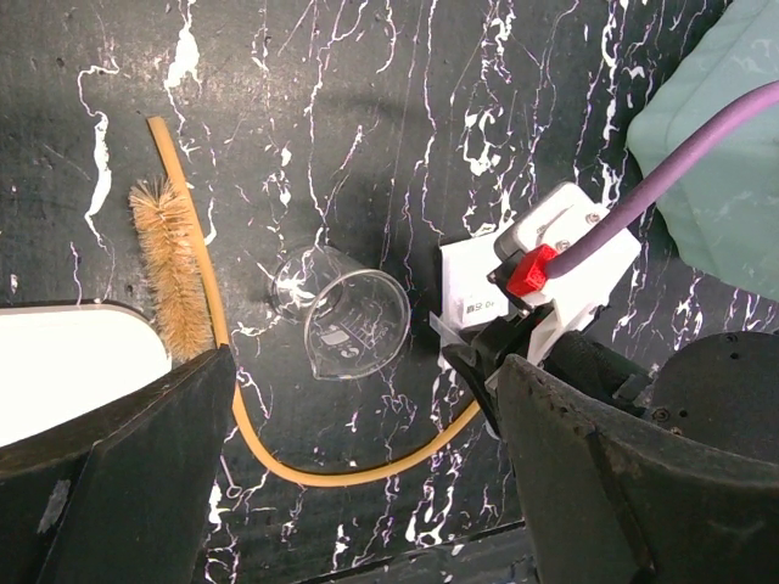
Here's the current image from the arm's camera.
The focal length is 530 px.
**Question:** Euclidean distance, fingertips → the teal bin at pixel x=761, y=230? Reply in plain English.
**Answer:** Around 33.3 cm to the teal bin at pixel x=761, y=230.

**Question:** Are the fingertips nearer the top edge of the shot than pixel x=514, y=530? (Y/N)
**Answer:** Y.

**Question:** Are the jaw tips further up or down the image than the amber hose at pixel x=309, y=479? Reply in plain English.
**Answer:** The jaw tips are further up in the image.

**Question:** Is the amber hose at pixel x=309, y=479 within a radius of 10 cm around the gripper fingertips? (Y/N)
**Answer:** N

